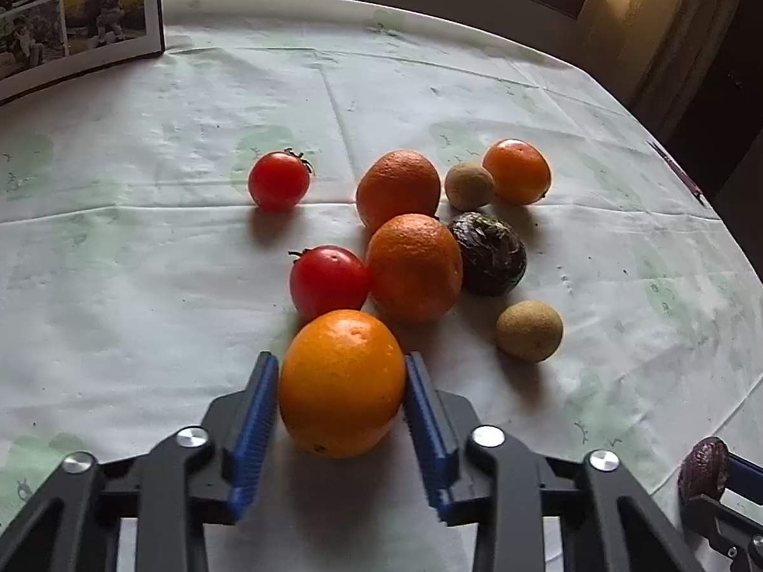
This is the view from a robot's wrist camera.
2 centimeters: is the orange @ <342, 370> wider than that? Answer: Yes
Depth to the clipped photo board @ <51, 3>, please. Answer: Around 19.0 centimeters
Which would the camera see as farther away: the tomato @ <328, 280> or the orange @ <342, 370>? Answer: The tomato
